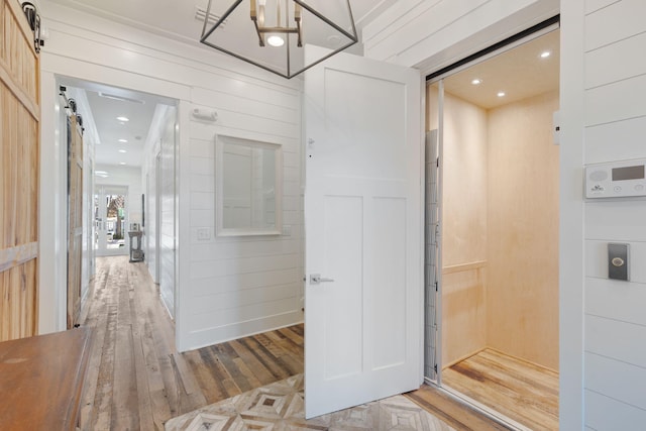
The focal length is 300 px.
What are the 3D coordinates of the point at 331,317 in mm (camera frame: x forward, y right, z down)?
(1944, 55, 656)

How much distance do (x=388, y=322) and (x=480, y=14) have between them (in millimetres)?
2004

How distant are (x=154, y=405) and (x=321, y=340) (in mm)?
1243

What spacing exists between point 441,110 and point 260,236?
2172mm

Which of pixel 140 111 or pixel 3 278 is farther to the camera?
pixel 140 111

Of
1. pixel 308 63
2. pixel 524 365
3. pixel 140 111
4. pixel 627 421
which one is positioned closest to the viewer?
pixel 627 421

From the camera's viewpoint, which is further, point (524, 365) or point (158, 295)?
point (158, 295)

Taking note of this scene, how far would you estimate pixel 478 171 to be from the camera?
3.08 metres

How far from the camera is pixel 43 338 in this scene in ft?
3.29

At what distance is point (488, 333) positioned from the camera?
3.11 meters

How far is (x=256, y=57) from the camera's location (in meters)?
3.07

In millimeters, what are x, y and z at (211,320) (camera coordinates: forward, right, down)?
(3047, -1125, 1059)

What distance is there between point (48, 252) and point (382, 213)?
98.2 inches

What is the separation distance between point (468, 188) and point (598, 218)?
170 centimetres

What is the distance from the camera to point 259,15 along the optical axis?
127cm

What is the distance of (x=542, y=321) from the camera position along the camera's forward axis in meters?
2.77

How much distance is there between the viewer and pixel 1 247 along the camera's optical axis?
1339 millimetres

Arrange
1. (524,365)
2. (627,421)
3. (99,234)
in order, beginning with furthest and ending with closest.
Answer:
(99,234), (524,365), (627,421)

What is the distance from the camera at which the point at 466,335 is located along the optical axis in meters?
2.92

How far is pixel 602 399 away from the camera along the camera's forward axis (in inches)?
51.3

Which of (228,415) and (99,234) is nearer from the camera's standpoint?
(228,415)

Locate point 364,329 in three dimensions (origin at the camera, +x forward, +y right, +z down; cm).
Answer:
(204, 28, 77)

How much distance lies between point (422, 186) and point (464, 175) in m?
0.92
